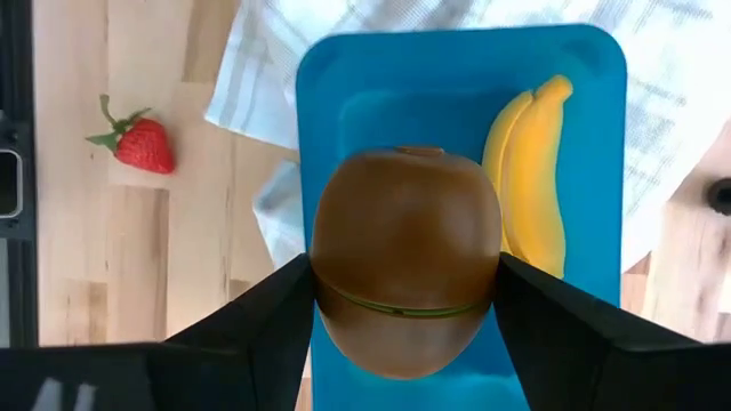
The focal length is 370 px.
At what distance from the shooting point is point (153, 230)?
0.800 feet

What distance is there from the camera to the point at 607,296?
158 mm

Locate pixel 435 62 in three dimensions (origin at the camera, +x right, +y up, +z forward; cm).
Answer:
(2.8, 6.5, 16.6)

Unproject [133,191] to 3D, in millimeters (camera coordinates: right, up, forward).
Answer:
(-158, 10, 243)

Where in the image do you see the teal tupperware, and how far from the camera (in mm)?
(458, 69), 176 mm

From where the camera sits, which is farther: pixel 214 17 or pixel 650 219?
pixel 214 17

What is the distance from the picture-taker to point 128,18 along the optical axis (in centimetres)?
23.2

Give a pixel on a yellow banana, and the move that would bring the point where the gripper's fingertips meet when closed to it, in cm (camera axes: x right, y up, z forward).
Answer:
(528,171), offset (6.3, 3.5, 6.5)

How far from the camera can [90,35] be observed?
0.772 ft

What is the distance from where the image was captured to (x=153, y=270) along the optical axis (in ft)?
0.809

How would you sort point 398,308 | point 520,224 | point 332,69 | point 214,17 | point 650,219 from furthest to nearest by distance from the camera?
point 214,17 → point 650,219 → point 520,224 → point 332,69 → point 398,308

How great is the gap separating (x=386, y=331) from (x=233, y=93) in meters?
0.190

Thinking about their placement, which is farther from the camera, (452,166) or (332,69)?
(332,69)

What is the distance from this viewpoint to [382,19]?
21.5 cm

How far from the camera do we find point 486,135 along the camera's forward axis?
0.208 meters

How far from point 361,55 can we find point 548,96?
85mm

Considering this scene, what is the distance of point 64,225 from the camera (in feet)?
0.813

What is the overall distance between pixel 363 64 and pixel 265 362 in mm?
133

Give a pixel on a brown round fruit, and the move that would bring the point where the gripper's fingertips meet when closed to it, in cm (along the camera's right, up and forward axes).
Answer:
[407, 257], offset (-0.3, 0.7, -2.5)

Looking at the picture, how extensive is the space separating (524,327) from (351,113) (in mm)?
158
